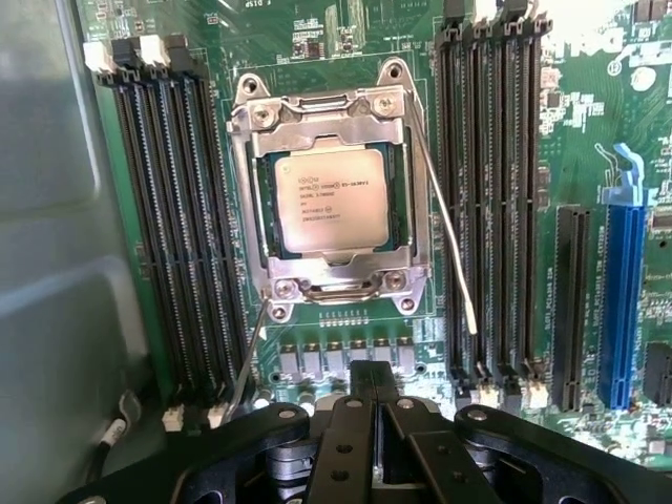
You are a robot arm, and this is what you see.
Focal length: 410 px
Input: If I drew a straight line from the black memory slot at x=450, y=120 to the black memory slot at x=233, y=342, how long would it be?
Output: about 13.0 centimeters
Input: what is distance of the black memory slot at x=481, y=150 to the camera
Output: about 15.8 centimeters
